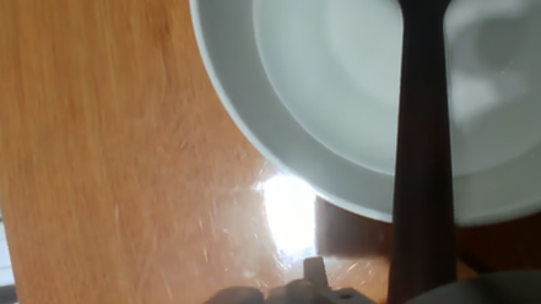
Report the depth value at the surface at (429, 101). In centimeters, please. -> 20 centimeters.
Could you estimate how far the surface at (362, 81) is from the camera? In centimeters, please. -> 26 centimeters.
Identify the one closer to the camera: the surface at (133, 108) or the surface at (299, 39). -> The surface at (299, 39).
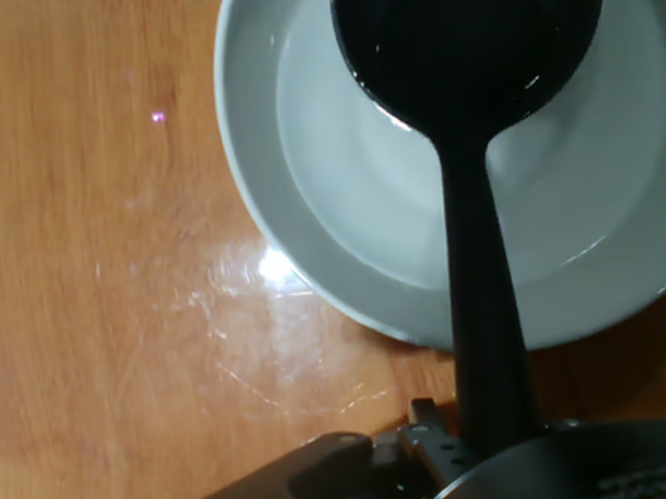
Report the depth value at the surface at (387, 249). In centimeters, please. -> 28 centimeters.
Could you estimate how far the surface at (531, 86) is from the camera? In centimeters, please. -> 23 centimeters.
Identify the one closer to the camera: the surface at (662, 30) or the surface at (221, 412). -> The surface at (662, 30).
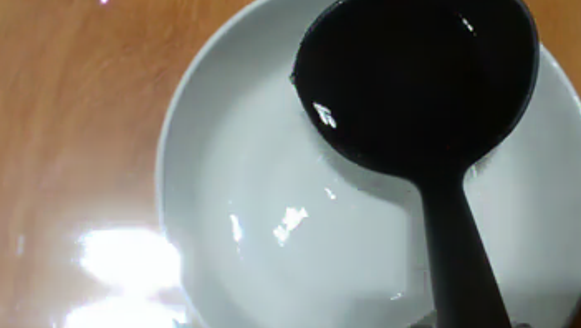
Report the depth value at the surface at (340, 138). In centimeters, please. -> 25 centimeters.
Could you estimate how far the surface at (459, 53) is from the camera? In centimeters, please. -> 24 centimeters.
